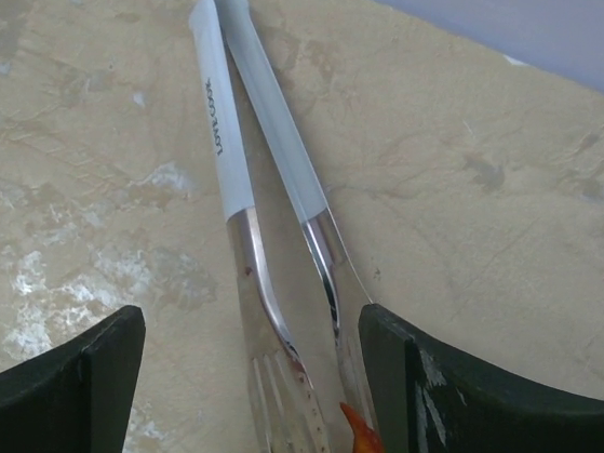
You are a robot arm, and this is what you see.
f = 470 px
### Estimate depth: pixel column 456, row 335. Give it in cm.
About 23.1 cm.

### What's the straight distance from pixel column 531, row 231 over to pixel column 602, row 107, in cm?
About 8.3 cm.

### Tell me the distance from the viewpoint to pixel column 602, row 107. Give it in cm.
About 26.7 cm.

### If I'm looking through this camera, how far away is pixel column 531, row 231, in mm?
About 247 mm.

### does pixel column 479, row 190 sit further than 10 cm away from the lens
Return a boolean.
True

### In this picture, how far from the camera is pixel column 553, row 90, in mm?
About 266 mm.

